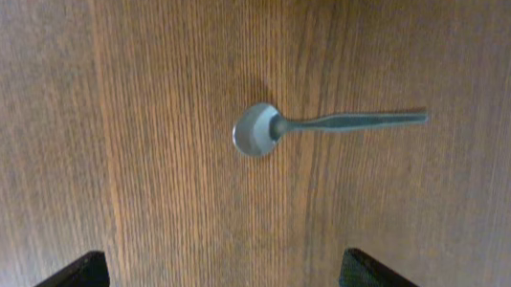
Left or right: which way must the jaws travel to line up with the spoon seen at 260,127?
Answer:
Right
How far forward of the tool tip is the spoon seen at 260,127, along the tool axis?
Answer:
Roughly 9.0 centimeters
